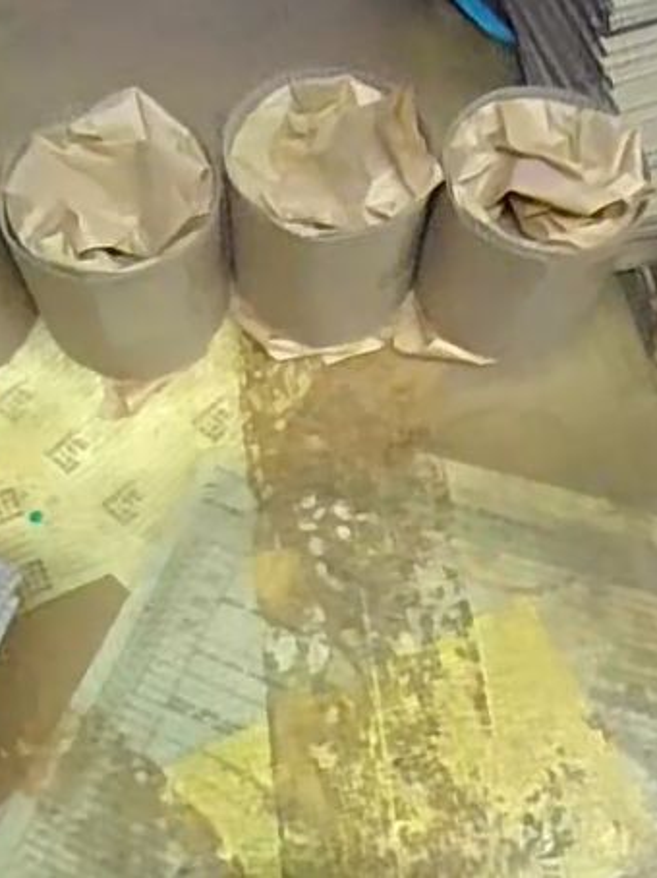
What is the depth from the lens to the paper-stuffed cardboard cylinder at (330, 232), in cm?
52.7
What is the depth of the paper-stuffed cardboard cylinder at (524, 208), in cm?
53.0
